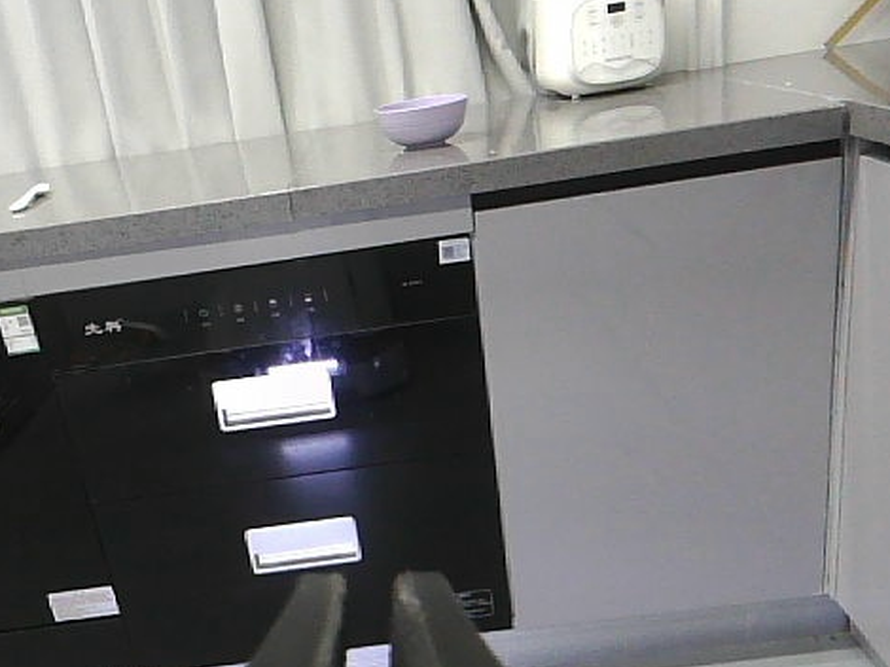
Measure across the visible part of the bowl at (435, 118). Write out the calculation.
Real span ≈ 11.4 cm
Opposite edges: (383, 128), (465, 114)
Span in pixels = √((465 - 383)² + (128 - 114)²) = 83 px
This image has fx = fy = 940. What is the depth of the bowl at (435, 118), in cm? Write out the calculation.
Distance from the camera = focal length · real span / span in pixels = 940 · 11.4 / 83 = 129.1 cm
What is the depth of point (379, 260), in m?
1.214
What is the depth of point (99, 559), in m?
1.392
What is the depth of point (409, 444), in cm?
131.7
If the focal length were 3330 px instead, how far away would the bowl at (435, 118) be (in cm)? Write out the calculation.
Distance from the camera = focal length · real span / span in pixels = 3330 · 11.4 / 83 = 457.4 cm
